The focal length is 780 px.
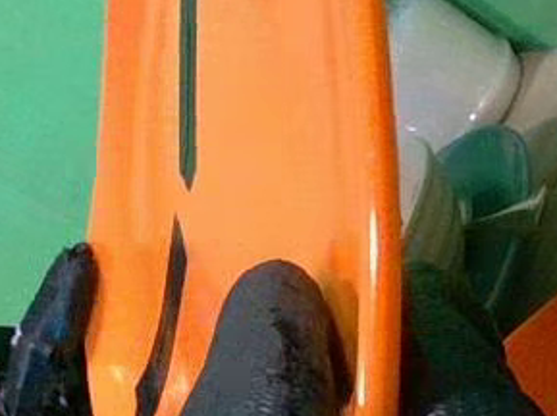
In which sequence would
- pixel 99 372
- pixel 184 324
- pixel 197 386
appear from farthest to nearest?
pixel 99 372
pixel 184 324
pixel 197 386

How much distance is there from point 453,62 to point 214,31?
36.5cm

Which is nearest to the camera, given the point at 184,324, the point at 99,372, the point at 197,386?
the point at 197,386

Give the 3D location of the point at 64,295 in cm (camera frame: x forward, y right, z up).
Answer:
(29.3, -8.1, -3.3)

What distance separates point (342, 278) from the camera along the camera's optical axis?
0.256 ft

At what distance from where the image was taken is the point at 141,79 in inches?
9.95

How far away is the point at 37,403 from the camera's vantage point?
30.2cm

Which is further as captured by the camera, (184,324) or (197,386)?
(184,324)

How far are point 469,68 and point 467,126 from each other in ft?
0.122

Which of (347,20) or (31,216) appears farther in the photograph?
(31,216)

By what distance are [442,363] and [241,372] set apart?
0.059ft

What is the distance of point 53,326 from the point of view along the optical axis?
297mm

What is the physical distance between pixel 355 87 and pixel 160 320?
17.7cm

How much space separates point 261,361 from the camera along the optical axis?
0.068m

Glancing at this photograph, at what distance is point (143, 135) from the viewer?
0.255 metres

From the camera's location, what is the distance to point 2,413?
12.32 inches

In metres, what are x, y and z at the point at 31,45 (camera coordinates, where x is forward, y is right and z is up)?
(0.627, -0.198, 0.130)

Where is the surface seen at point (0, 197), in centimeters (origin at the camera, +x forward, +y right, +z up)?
(66.4, -23.7, 0.9)

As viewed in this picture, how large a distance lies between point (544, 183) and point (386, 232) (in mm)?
363

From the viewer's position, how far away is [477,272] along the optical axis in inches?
14.16

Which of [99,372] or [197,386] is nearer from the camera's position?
[197,386]

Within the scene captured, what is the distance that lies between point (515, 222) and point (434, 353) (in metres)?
0.282

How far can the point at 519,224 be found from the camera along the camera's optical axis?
0.338 meters
